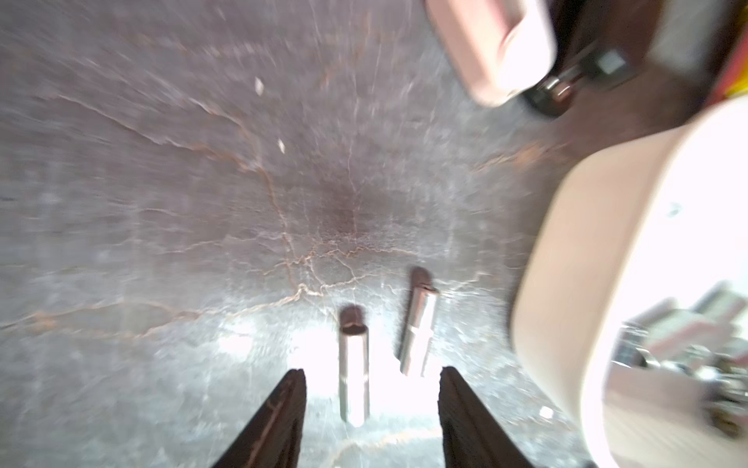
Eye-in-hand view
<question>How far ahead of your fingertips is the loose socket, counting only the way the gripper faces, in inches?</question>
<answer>About 1.3 in</answer>
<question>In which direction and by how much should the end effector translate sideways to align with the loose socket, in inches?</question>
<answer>0.4 in to the left</answer>
